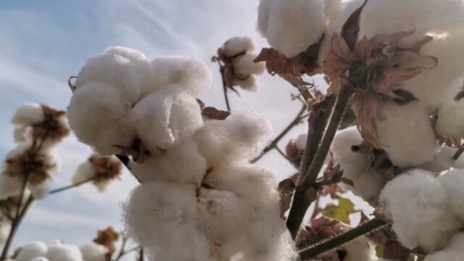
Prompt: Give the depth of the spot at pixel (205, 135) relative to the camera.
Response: 607 millimeters

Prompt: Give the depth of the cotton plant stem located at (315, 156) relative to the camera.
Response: 607 millimeters

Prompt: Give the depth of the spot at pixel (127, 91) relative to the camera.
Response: 588 millimeters

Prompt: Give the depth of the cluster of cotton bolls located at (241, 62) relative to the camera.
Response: 1041 millimeters

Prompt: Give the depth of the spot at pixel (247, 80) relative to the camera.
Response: 1045 millimeters

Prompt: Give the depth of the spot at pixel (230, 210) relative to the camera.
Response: 587 millimeters

